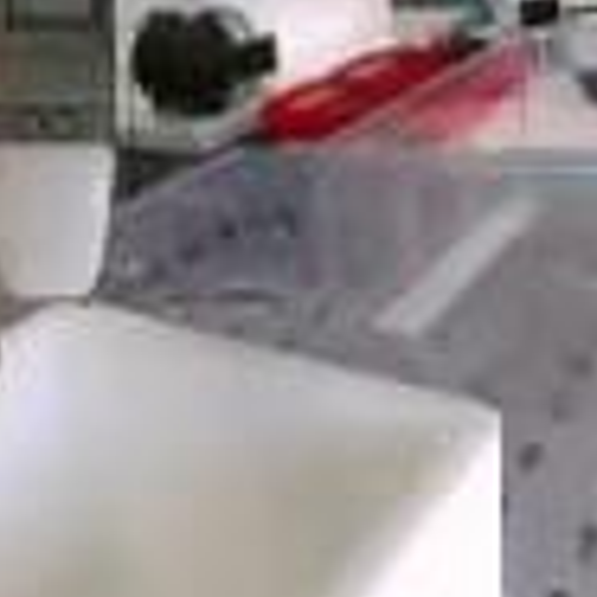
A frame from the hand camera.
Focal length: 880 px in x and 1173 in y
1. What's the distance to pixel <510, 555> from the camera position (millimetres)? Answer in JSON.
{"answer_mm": 229}
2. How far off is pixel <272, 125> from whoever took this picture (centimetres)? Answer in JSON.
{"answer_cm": 92.2}
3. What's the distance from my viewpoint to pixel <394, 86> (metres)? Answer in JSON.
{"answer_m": 0.939}
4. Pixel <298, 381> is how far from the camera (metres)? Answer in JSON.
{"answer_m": 0.163}
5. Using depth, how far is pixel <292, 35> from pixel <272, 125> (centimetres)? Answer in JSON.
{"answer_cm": 39.6}
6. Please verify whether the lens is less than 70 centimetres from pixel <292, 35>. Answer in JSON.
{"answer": false}
